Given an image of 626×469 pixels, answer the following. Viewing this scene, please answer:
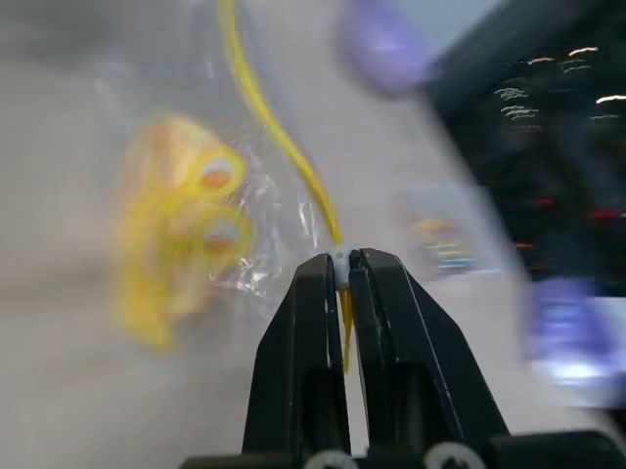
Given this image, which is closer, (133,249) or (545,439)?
(545,439)

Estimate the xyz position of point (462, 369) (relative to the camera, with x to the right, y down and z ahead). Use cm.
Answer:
(2.5, 2.2, 6.2)

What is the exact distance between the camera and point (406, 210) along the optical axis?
40.4 cm

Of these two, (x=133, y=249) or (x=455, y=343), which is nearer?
(x=455, y=343)

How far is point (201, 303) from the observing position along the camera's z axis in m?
0.212

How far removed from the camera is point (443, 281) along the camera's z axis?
1.272ft

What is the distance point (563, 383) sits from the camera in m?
0.392

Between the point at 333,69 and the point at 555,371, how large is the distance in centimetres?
40.4

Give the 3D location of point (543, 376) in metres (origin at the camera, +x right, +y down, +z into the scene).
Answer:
(0.242, 0.148, 0.394)

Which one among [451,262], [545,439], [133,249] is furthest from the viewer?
[451,262]

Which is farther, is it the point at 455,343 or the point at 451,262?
the point at 451,262

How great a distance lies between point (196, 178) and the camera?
24.4cm

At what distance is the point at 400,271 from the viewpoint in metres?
0.080

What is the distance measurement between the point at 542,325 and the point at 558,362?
0.129 ft

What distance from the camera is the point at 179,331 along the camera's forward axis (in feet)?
0.652

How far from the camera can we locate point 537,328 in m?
0.417

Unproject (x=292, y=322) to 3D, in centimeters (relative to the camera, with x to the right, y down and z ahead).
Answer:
(-0.3, 1.6, 7.1)

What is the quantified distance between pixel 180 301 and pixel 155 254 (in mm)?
29

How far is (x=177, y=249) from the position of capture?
0.216 metres

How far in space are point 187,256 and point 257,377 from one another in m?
0.166

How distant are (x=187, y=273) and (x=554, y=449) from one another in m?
0.193

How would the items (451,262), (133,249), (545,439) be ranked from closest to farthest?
(545,439) → (133,249) → (451,262)

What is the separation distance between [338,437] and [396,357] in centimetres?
1.7
